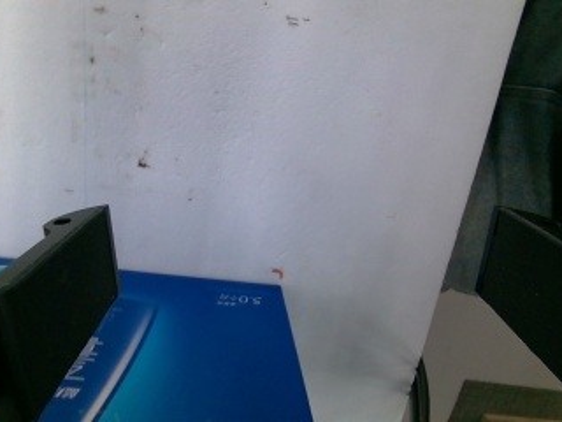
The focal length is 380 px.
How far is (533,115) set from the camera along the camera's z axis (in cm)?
36.5

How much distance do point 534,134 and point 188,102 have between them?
0.320 metres

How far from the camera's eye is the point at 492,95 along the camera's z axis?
0.294 meters

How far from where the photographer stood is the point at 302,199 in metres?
0.298

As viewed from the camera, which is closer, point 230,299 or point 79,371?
point 79,371

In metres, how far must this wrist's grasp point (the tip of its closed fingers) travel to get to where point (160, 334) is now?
0.153

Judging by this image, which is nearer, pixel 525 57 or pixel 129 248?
pixel 129 248

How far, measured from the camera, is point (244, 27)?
0.838 ft

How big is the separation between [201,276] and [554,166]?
0.337 meters

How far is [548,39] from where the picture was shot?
1.179 ft

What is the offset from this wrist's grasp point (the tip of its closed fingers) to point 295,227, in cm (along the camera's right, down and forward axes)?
(0.7, 0.6, 19.0)

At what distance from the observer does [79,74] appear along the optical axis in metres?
0.249

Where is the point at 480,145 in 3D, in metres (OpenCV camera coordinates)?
(0.155, -0.052, 0.304)

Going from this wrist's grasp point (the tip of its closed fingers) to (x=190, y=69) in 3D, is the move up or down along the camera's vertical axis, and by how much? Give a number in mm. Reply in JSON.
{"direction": "up", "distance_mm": 104}

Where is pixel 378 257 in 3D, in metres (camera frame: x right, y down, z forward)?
(0.081, 0.039, 0.321)

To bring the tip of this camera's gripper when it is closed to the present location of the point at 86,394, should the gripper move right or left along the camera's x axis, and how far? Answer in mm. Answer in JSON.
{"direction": "left", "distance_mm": 96}

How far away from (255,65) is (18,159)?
0.179 metres

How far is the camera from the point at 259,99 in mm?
271

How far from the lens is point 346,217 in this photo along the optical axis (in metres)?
0.307

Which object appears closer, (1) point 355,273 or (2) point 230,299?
(2) point 230,299

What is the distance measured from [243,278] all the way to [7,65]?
0.223m

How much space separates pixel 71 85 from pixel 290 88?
0.150 meters

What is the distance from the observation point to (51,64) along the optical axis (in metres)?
0.245

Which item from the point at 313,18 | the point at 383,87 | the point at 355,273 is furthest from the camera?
the point at 355,273

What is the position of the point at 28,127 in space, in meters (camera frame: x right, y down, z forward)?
(-0.174, -0.058, 0.254)

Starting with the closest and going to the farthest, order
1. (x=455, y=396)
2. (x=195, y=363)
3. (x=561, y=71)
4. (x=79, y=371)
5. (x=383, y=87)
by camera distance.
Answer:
1. (x=79, y=371)
2. (x=195, y=363)
3. (x=383, y=87)
4. (x=561, y=71)
5. (x=455, y=396)

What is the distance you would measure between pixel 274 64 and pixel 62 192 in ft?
0.587
